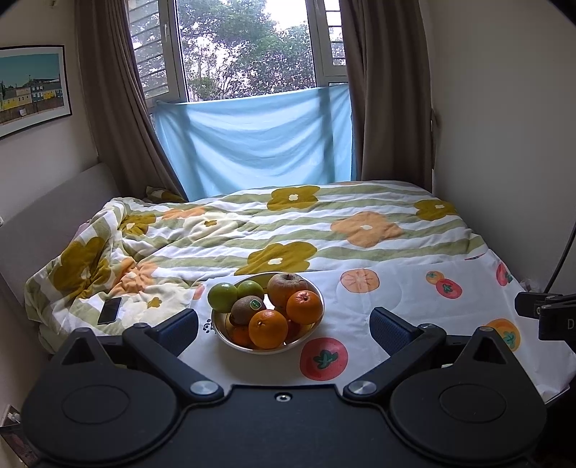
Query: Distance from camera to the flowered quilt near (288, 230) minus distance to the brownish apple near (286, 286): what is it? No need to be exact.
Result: About 26 inches.
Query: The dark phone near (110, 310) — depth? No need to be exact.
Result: About 31 inches.
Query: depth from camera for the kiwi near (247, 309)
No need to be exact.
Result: About 17 inches.
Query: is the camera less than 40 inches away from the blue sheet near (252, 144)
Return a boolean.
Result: False
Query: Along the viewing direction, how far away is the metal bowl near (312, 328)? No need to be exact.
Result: About 16 inches.
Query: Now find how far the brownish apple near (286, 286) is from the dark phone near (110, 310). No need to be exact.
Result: About 28 inches.
